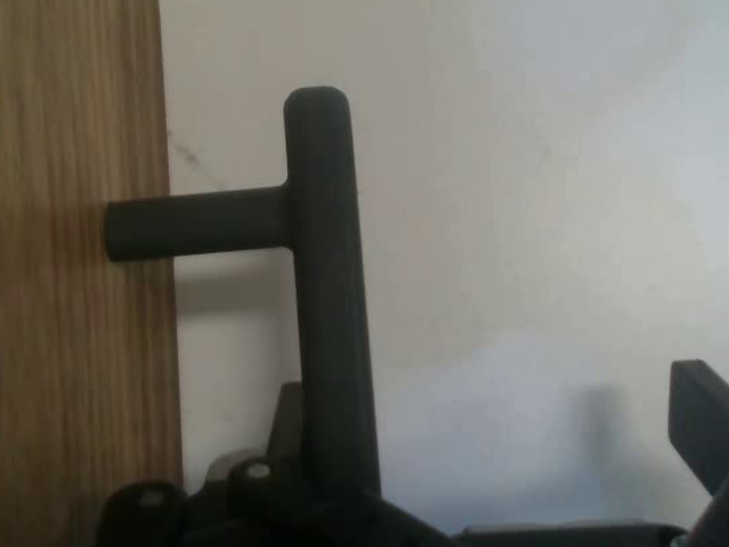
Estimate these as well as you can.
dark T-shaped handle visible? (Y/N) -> Y
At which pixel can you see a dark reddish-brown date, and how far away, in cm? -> Not in view
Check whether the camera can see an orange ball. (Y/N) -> N
